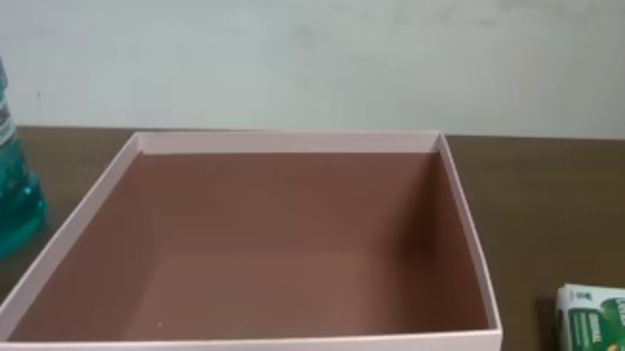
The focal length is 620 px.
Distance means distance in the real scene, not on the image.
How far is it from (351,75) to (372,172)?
8.84 inches

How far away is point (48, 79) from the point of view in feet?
2.144

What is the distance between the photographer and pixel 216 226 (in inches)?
16.98

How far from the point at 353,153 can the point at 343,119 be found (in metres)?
0.235

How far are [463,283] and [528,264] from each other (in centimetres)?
14.7

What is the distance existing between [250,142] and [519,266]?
20.0 centimetres

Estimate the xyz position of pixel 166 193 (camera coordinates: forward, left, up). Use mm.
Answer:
(419, 92, -12)

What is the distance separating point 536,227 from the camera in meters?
0.456

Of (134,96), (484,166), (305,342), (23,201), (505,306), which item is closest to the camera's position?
(305,342)

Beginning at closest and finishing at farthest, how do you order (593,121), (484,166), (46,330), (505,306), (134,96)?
(46,330) < (505,306) < (484,166) < (593,121) < (134,96)

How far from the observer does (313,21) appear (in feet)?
1.928

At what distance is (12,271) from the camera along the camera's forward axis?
445 mm

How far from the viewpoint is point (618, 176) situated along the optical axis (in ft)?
1.720

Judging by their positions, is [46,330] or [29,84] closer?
[46,330]

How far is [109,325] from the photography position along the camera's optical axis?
352 mm

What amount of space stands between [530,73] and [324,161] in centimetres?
28.3

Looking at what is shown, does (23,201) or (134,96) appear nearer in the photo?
(23,201)

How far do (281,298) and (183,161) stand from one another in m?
0.106

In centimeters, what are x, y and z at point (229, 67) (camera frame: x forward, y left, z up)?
(62.1, 7.7, 10.3)

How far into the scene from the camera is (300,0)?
0.581m

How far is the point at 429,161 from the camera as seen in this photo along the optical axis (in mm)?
394

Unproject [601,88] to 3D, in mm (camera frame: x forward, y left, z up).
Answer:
(574, -282, 86)

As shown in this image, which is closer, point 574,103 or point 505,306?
point 505,306
